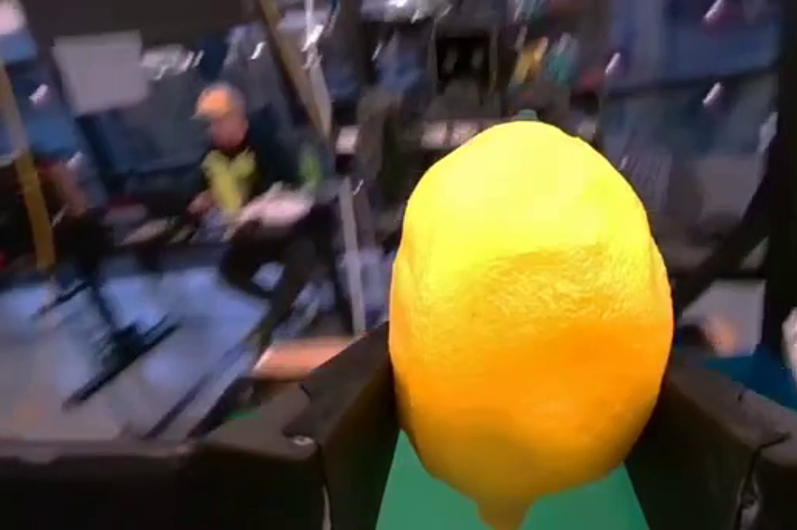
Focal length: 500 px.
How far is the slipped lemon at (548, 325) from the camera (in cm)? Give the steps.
Physical size ≈ 4.7 cm
Opposite edges: (391, 325), (672, 325)
Apparent size = 672 - 391 = 281 px
Distance = focal length * physical size / apparent size = 500 * 4.7 / 281 = 8.4 cm
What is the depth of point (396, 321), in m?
0.087
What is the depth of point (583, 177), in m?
0.083
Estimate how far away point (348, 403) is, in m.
0.067
